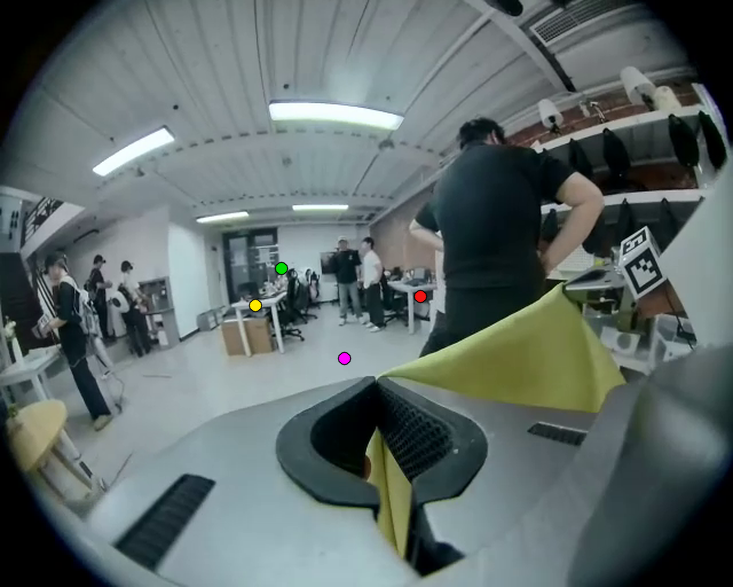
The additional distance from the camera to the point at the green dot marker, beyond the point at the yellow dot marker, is 2.45 meters.
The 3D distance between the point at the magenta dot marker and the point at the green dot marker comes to 3.53 meters.
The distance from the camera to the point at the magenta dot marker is 2.02 meters.
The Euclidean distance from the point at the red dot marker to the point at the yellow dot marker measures 2.74 meters.
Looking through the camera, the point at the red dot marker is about 3.25 meters away.
